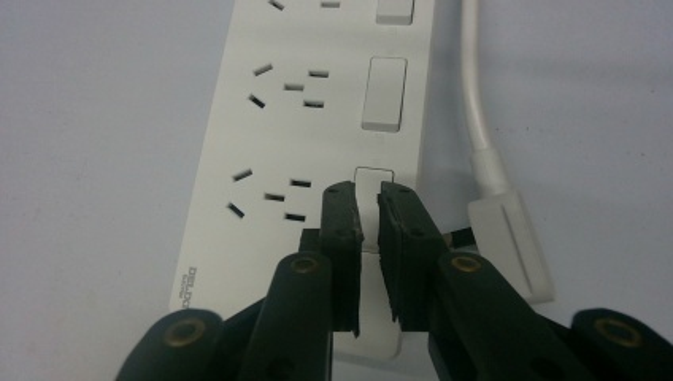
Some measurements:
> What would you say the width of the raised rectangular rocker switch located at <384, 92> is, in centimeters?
1.3 centimetres
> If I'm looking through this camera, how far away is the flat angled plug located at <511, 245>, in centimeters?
10.4 centimetres
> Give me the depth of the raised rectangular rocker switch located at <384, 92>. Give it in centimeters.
12.9 centimetres
